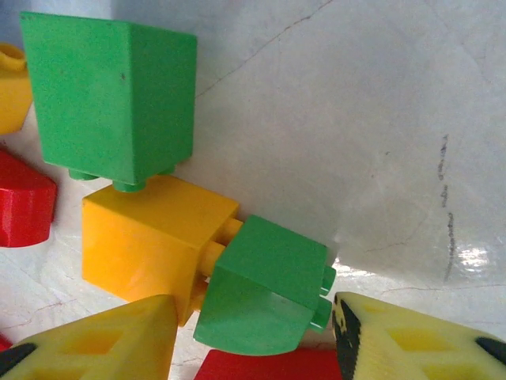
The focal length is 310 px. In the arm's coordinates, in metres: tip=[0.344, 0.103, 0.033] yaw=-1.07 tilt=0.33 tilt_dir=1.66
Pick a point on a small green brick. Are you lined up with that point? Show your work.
Small green brick: pixel (265, 286)
Where the gripper would land: (254, 308)
Error right in the picture: about 0.005 m
Error up in the picture: about 0.014 m
Picture right, in the arm's axes = (cos(yaw), sin(yaw)) = (cos(-1.07), sin(-1.07)) = (0.480, -0.877)
Picture up, in the arm's axes = (-sin(yaw), cos(yaw)) = (0.877, 0.480)
Move = error right * picture right + error up * picture up = 0.005 * (0.480, -0.877) + 0.014 * (0.877, 0.480) = (0.015, 0.002) m
New position = tip + move = (0.344, 0.103) + (0.015, 0.002) = (0.359, 0.105) m
Length of the move = sqrt(0.015^2 + 0.002^2) = 0.015 m
Lined up (within 0.02 m)? 0.015 < 0.02, so yes
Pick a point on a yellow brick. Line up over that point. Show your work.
Yellow brick: pixel (151, 238)
Where the gripper would land: (254, 308)
Error right in the picture: about -0.028 m
Error up in the picture: about 0.023 m
Picture right, in the arm's axes = (cos(yaw), sin(yaw)) = (cos(-1.07), sin(-1.07)) = (0.480, -0.877)
Picture up, in the arm's axes = (-sin(yaw), cos(yaw)) = (0.877, 0.480)
Move = error right * picture right + error up * picture up = -0.028 * (0.480, -0.877) + 0.023 * (0.877, 0.480) = (0.007, 0.036) m
New position = tip + move = (0.344, 0.103) + (0.007, 0.036) = (0.351, 0.139) m
Length of the move = sqrt(0.007^2 + 0.036^2) = 0.037 m
Lined up before moving (within 0.02 m)? 0.037 >= 0.02, so no
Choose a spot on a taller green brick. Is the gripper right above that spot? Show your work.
Taller green brick: pixel (111, 95)
Where the gripper would land: (254, 308)
Error right in the picture: about -0.032 m
Error up in the picture: about 0.062 m
Picture right, in the arm's axes = (cos(yaw), sin(yaw)) = (cos(-1.07), sin(-1.07)) = (0.480, -0.877)
Picture up, in the arm's axes = (-sin(yaw), cos(yaw)) = (0.877, 0.480)
Move = error right * picture right + error up * picture up = -0.032 * (0.480, -0.877) + 0.062 * (0.877, 0.480) = (0.039, 0.058) m
New position = tip + move = (0.344, 0.103) + (0.039, 0.058) = (0.383, 0.161) m
Length of the move = sqrt(0.039^2 + 0.058^2) = 0.070 m
Lined up (within 0.02 m)? 0.070 >= 0.02, so no
